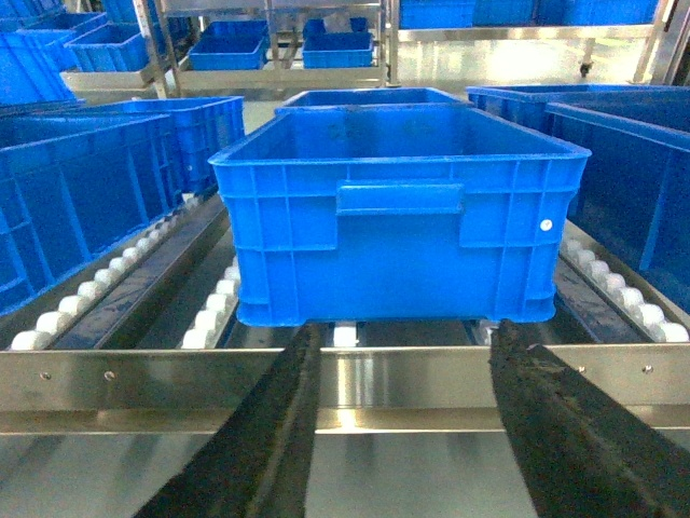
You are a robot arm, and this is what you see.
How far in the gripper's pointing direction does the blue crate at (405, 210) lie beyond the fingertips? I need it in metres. About 0.253 metres.
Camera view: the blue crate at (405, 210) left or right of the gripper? Right.
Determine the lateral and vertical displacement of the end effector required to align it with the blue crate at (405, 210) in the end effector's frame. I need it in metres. Right: 0.031 metres, down: 0.067 metres.
